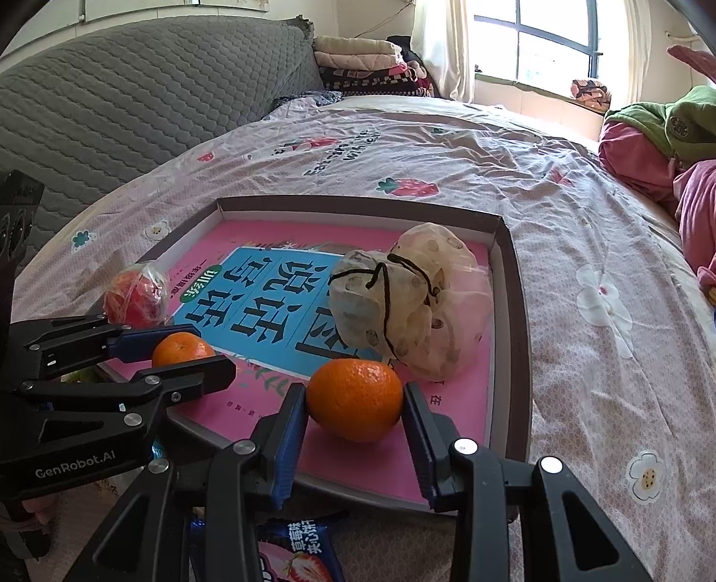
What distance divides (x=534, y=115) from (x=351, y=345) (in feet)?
9.367

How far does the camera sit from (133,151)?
22.70 inches

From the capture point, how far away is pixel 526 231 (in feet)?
0.875

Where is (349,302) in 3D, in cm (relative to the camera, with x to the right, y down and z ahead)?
(-0.4, 0.6, 15.2)

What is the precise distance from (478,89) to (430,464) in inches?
111.94

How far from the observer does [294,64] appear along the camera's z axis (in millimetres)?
1174

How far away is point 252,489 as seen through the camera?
0.062m

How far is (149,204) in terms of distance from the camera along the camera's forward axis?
0.375 m

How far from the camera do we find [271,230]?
28.4 cm

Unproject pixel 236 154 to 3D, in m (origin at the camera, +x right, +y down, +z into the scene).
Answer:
(-0.237, -0.274, 0.503)

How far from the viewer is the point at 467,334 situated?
0.147 metres

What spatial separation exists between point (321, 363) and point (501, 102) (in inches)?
110.64

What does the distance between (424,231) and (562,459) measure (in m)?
0.148

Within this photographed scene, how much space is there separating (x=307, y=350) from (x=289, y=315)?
0.033 metres

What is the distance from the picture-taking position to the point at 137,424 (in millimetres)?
70

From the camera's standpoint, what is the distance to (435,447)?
75 millimetres

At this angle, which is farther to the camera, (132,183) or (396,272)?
(132,183)

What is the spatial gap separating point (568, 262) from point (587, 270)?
20 mm

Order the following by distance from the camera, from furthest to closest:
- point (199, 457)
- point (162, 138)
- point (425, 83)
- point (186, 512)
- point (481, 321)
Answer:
point (425, 83)
point (162, 138)
point (481, 321)
point (199, 457)
point (186, 512)

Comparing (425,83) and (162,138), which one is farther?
(425,83)

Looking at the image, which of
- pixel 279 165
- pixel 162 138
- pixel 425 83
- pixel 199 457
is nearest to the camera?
pixel 199 457

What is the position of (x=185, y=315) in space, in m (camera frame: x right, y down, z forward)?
(-0.132, 0.017, 0.198)

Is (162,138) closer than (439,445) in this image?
No
